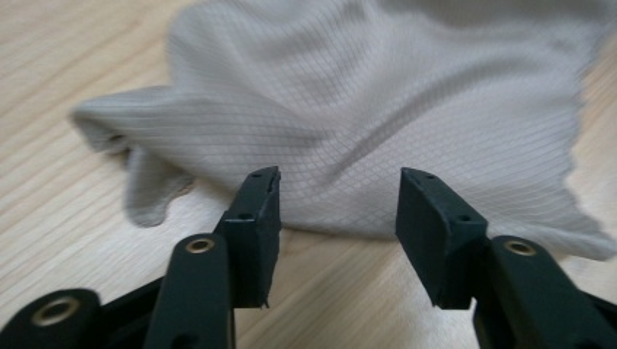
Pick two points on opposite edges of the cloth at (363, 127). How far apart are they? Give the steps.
Real span ≈ 19.0 cm
Edge pixels: (77, 126), (576, 129)
Span in the image = √((576 - 77)² + (129 - 126)²) = 499 px
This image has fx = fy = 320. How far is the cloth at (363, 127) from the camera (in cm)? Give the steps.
Depth = focal length × real span / span in the image = 320 × 19.0 / 499 = 12.2 cm
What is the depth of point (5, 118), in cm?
13.1
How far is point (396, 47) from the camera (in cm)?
14.4
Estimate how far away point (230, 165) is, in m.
0.098
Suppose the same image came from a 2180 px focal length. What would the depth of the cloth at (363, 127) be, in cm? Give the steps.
Depth = focal length × real span / span in the image = 2180 × 19.0 / 499 = 83.0 cm
